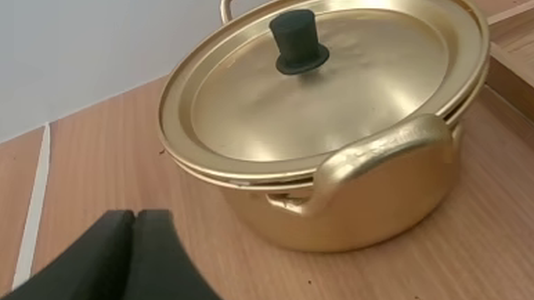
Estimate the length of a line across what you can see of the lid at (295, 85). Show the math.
Physical size ≈ 16.8 cm
Edges: (165, 143), (473, 8)
Size in pixels = √((473 - 165)² + (143 - 8)²) = 336 px
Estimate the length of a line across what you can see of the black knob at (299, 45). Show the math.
Physical size ≈ 3.1 cm
Edges: (294, 10), (304, 70)
Size in pixels = √((304 - 294)² + (70 - 10)²) = 61 px
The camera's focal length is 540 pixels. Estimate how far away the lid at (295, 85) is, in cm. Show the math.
Distance from the camera = focal length × physical size / size in pixels = 540 × 16.8 / 336 = 27.0 cm
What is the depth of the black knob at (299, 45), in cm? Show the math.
Distance from the camera = focal length × physical size / size in pixels = 540 × 3.1 / 61 = 27.4 cm
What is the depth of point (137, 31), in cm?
48.2
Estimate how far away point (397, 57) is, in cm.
26.0
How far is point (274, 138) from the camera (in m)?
0.25
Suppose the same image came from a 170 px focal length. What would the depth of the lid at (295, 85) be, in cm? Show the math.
Distance from the camera = focal length × physical size / size in pixels = 170 × 16.8 / 336 = 8.5 cm
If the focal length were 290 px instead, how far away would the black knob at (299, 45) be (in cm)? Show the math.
Distance from the camera = focal length × physical size / size in pixels = 290 × 3.1 / 61 = 14.7 cm
